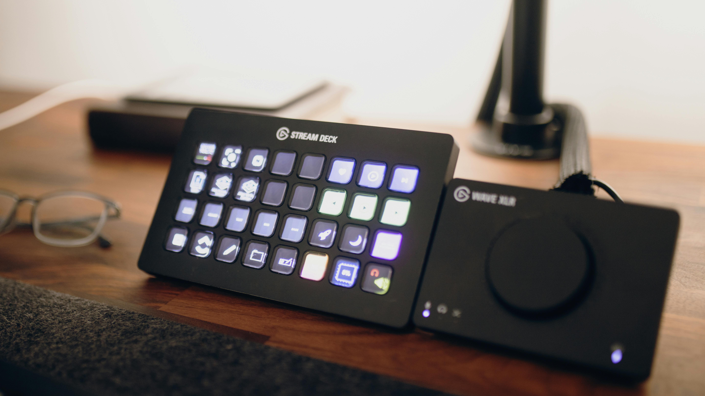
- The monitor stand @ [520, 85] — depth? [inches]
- Depth: 23 inches.
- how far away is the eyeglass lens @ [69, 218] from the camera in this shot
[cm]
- Depth: 53 centimeters.
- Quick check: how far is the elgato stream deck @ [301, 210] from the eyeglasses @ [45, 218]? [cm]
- roughly 24 centimeters
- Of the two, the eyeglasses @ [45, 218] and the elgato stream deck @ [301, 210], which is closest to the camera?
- Should be the elgato stream deck.
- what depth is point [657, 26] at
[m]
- Around 0.63 meters.
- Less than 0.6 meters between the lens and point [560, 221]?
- yes
